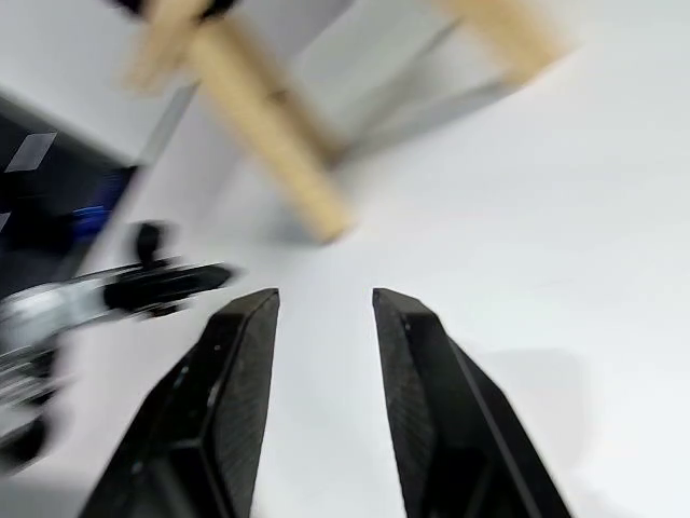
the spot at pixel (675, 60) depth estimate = 16 centimeters
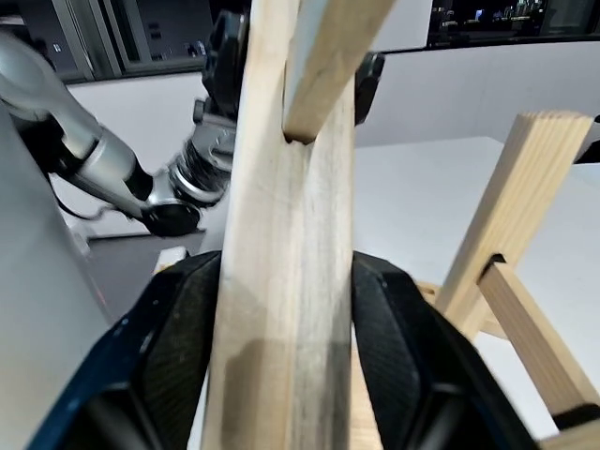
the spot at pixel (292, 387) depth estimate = 8 centimeters
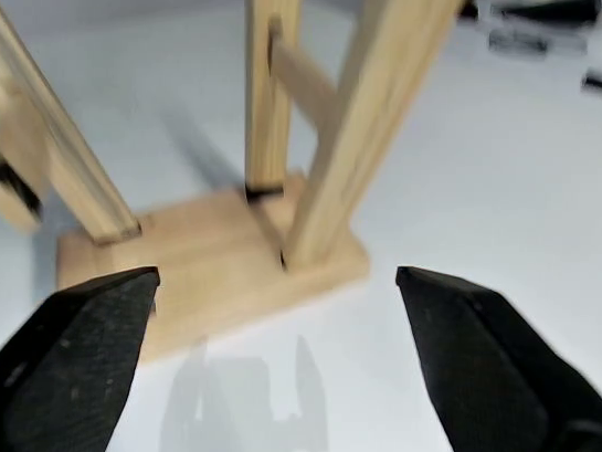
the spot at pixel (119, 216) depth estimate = 27 centimeters
